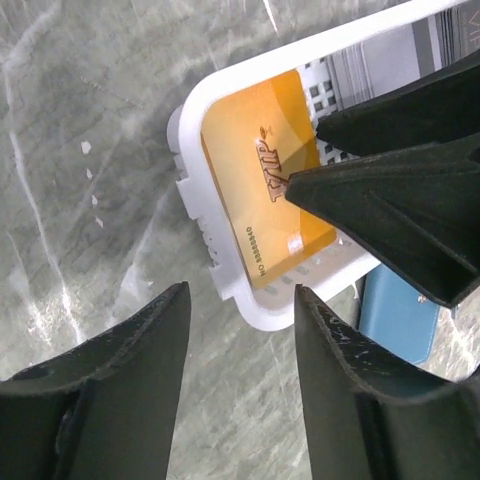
(1) Which way, up or down in the image, would the yellow-gold card located at (258, 135) have to slide to end up at the white basket located at (340, 264)?
Solution: Down.
(2) To come in line with the gripper, should the white basket located at (340, 264) be moved right or left in this photo?
Solution: Left.
(3) To get to the white basket located at (340, 264) in this view, which way must the yellow-gold card located at (258, 135) slide, left or right?
Solution: Right.
(4) Assess: does a 4.3 centimetres forward motion of the gripper take the fingertips past the yellow-gold card located at (258, 135)?
Solution: No.
